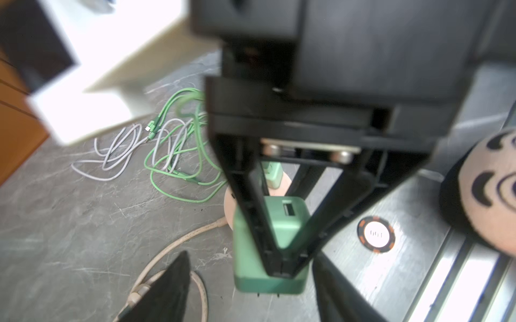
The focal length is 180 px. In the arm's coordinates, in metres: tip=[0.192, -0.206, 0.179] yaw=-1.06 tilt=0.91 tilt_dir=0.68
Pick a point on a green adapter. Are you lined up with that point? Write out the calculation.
Green adapter: at (285, 228)
Spot straight below the gripper: (252, 259)
Gap right in the picture ≈ 0.019 m
Gap up in the picture ≈ 0.013 m
Picture right, in the arm's axes = (cos(yaw), sin(yaw)) = (cos(-1.06), sin(-1.06)) = (0.489, -0.872)
Picture up, in the arm's axes = (-sin(yaw), cos(yaw)) = (0.872, 0.489)
Move = gap right × picture right + gap up × picture up = 0.019 × (0.489, -0.872) + 0.013 × (0.872, 0.489) = (0.021, -0.010) m
New position = tip + move = (0.192, -0.206) + (0.021, -0.010) = (0.213, -0.216) m
Length of the move = √(0.021² + (-0.010)²) = 0.023 m
Lined up (within 0.02 m)? 0.023 ≥ 0.02, so no
